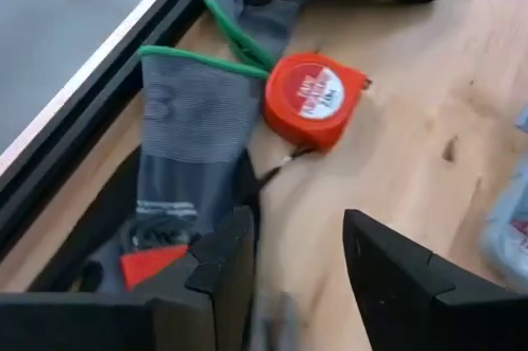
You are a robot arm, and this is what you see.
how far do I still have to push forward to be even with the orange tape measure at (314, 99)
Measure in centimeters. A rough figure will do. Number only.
12

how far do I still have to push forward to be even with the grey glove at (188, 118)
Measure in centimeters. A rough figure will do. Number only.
11

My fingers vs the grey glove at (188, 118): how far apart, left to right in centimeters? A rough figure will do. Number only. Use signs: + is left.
6

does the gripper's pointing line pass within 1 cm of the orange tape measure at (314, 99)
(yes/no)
no

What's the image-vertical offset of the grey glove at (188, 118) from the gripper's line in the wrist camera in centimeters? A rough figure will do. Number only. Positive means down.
-1

